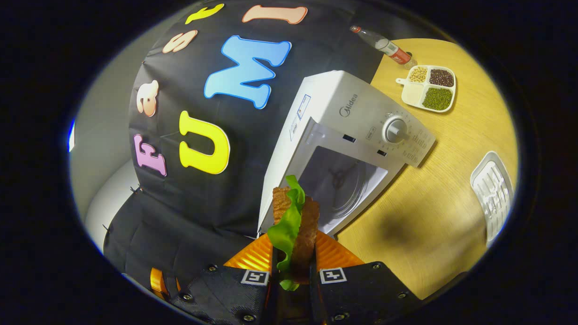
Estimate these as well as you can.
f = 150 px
Quick one: the microwave at <347, 150> or the sandwich at <295, 220>, which is farther out from the camera? -> microwave
Quick one: point <260, 180> or point <247, 68>, which is farther out from the camera? -> point <260, 180>
Quick one: point <358, 82> or point <183, 187>, which is farther out from the camera? -> point <183, 187>
Quick one: point <195, 238> or point <372, 196>, which is farther out from the camera? -> point <195, 238>
What's the depth of point <294, 195> in this frame? [centimeters] Roughly is fine. Leave out the unit. -> 12
